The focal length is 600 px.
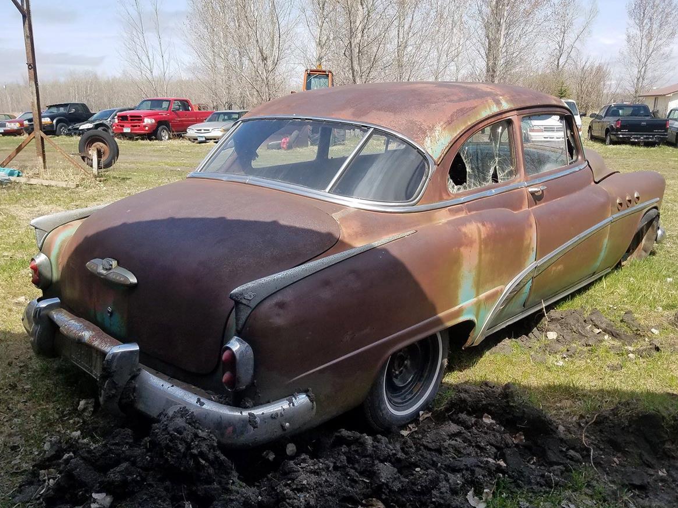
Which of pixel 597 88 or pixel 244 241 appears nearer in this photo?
pixel 244 241

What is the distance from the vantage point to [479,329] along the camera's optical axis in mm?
3499

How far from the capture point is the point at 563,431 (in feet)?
10.4

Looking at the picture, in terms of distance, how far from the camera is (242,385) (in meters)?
2.45

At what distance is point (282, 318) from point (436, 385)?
4.18 ft

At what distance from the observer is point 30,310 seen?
11.2ft

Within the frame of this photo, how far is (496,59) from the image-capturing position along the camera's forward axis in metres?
25.1

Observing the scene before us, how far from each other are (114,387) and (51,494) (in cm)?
48

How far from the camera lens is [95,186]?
10555mm

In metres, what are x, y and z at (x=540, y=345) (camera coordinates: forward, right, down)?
(4.25, 1.41, 0.64)

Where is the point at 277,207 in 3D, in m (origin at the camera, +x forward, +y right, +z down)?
(3.23, -0.33, -0.25)

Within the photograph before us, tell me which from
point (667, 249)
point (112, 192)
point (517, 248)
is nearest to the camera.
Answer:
point (517, 248)

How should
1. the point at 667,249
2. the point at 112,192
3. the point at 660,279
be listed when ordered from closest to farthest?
the point at 660,279 → the point at 667,249 → the point at 112,192

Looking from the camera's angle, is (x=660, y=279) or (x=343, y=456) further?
(x=660, y=279)

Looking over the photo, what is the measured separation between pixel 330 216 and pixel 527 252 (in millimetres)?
1367

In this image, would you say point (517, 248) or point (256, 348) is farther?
point (517, 248)

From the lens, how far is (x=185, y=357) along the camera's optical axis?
2.67 meters

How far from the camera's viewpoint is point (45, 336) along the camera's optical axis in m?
3.21

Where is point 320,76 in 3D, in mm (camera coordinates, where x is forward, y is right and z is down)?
(19741, -609, -5793)

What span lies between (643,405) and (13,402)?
356 centimetres

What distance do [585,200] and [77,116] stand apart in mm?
27022

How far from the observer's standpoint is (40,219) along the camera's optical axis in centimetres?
374

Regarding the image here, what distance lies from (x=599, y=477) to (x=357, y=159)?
2.05m
